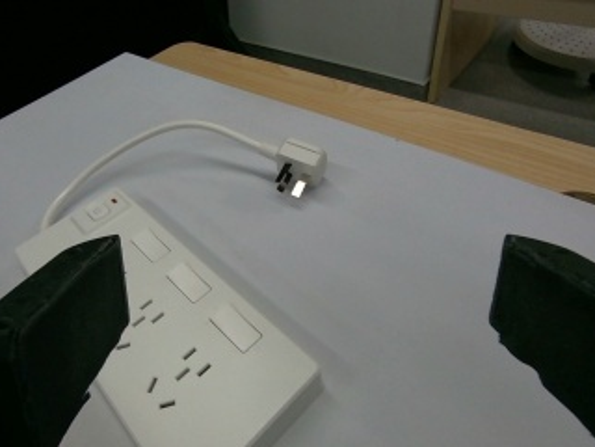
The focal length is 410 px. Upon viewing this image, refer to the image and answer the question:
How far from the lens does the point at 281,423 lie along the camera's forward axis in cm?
19.3

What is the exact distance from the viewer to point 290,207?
0.310 m

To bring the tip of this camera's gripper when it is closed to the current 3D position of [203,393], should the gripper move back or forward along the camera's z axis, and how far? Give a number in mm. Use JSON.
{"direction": "forward", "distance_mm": 80}

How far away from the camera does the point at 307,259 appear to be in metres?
0.275

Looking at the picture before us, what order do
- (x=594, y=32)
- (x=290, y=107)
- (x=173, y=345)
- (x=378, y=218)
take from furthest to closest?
1. (x=594, y=32)
2. (x=290, y=107)
3. (x=378, y=218)
4. (x=173, y=345)

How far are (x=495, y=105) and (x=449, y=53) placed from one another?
0.246 meters

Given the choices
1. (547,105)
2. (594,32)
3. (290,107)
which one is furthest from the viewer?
(594,32)

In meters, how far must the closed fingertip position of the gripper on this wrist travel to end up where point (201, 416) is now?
0.121

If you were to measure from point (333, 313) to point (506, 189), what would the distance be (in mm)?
166

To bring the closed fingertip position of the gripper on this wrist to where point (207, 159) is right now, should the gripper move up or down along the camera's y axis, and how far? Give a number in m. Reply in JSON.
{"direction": "up", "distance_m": 0.065}

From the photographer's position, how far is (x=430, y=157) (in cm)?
33.7

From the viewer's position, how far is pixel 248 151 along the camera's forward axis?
0.365 m

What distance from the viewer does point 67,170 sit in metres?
0.370

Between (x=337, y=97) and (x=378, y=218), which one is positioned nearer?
(x=378, y=218)

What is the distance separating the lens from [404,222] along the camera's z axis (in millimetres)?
291

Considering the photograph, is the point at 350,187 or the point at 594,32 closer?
the point at 350,187

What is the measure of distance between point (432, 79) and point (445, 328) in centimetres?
136.5

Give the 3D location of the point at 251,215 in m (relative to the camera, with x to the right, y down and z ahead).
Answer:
(-0.035, -0.006, 0.309)

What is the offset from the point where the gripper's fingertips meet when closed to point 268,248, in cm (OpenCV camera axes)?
(-2.2, 1.1, 17.2)

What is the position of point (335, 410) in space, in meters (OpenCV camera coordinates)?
(0.019, 0.095, 0.208)

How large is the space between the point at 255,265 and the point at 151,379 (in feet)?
0.332

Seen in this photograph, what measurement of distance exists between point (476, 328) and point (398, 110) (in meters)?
0.259

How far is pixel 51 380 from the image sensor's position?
62 millimetres

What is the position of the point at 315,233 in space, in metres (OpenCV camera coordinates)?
(0.012, 0.007, 0.291)

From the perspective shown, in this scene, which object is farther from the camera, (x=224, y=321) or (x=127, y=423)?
(x=224, y=321)

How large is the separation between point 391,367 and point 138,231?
0.597ft

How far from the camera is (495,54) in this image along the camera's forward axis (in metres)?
1.698
